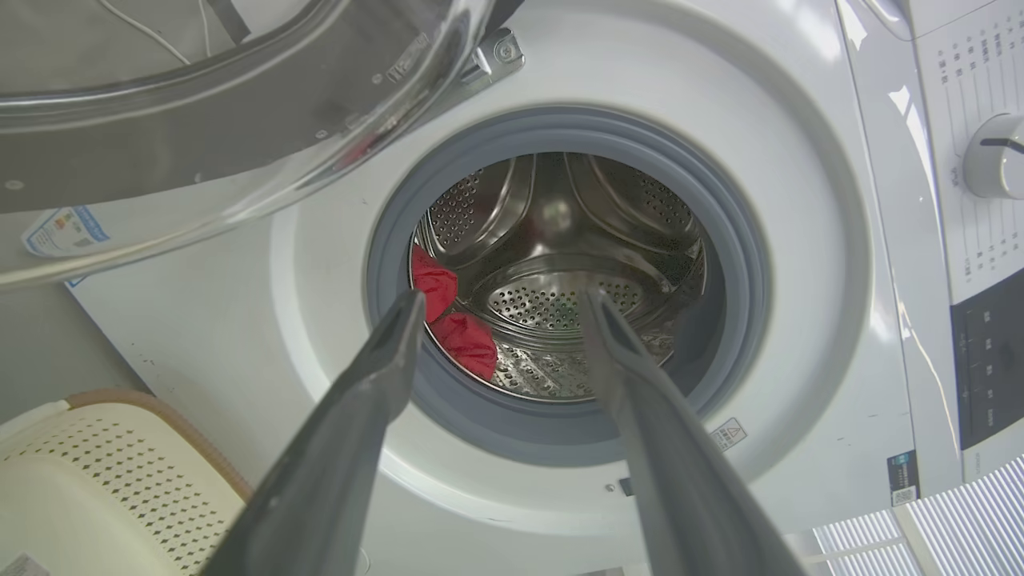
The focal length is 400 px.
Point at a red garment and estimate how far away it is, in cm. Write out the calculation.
Location: (460, 330)
Opposite edges: (443, 317), (495, 364)
Size in pixels = √((495 - 443)² + (364 - 317)²) = 70 px
Physical size ≈ 9.7 cm
Distance from the camera = focal length × physical size / size in pixels = 400 × 9.7 / 70 = 55.4 cm
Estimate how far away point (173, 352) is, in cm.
40.7
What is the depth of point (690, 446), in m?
0.063
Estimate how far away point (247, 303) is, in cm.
36.7
